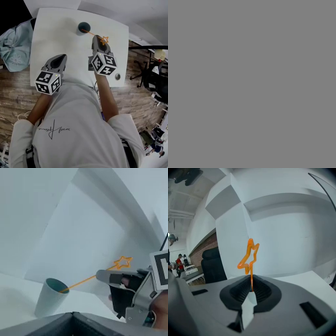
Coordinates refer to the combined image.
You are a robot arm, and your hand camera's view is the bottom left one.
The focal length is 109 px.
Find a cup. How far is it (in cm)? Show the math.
Location: (51, 297)
Edges: (39, 295), (60, 305)
Span in the image = √((60 − 39)² + (305 − 295)²) = 23 px
True span ≈ 6.4 cm
Depth = focal length × true span / span in the image = 109 × 6.4 / 23 = 30.3 cm
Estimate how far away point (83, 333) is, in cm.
8.1
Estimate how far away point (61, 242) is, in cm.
68.5
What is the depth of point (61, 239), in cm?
67.6
